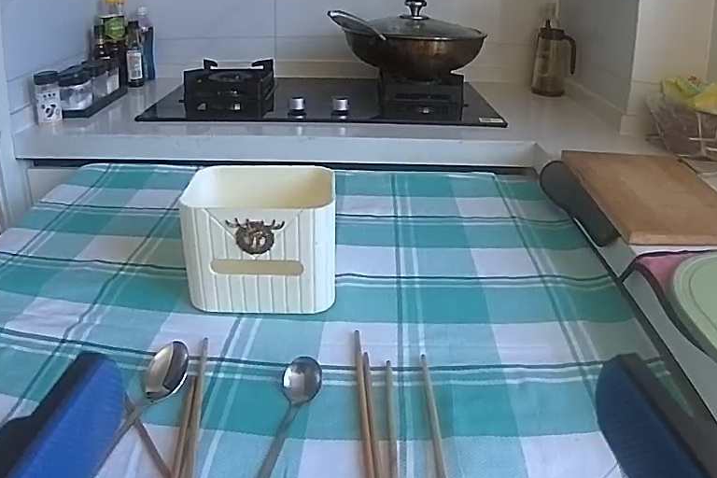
**Question:** Could you check if the wooden board at (654, 199) is to the left or right of the cream utensil box at (255, 229) in this image?
**Answer:** Right.

**Question:** Would a 20cm gap between the fingers be too small for the cream utensil box at (255, 229)? (yes/no)
**Answer:** No.

